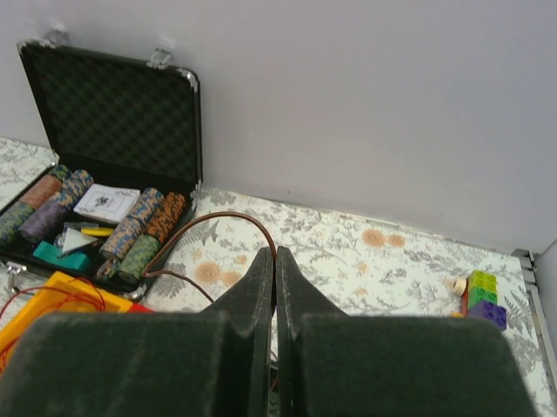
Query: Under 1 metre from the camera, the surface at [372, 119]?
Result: Yes
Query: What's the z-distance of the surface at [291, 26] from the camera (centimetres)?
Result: ~43.7 centimetres
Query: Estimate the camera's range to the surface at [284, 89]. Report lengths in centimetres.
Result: ~50.4 centimetres
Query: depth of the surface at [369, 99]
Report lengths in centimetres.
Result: ~48.1 centimetres
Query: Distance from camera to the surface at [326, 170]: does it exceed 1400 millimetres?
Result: No
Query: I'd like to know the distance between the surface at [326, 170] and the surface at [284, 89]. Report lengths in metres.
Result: ~0.160 metres
